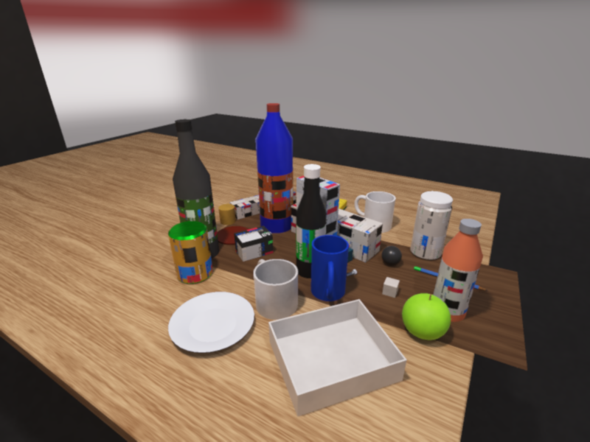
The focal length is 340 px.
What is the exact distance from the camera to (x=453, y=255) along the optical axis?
21.67 inches

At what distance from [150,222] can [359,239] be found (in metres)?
0.566

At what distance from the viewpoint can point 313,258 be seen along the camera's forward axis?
0.628 metres

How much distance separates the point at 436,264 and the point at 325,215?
11.37 inches

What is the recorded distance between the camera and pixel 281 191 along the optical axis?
2.715 feet

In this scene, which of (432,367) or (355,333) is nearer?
(432,367)

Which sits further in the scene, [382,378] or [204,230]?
[204,230]

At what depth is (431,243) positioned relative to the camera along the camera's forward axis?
74.2 cm

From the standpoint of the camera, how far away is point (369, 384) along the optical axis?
470 mm

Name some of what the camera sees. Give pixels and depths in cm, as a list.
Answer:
- plate (211, 322): 59.4 cm
- ball (391, 255): 72.5 cm
- bottle (194, 186): 68.6 cm
- mug (377, 208): 84.9 cm

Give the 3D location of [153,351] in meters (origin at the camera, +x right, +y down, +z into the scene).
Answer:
(-0.224, 0.207, 0.542)

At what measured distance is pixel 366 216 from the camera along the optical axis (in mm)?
883

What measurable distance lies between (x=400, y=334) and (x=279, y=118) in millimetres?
516

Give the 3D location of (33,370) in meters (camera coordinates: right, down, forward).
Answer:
(-1.081, 0.617, 1.415)

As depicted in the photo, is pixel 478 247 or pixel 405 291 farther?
pixel 405 291

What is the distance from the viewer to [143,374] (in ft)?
1.657

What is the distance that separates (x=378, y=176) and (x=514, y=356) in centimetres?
81.2

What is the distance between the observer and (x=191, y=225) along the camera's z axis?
684 millimetres
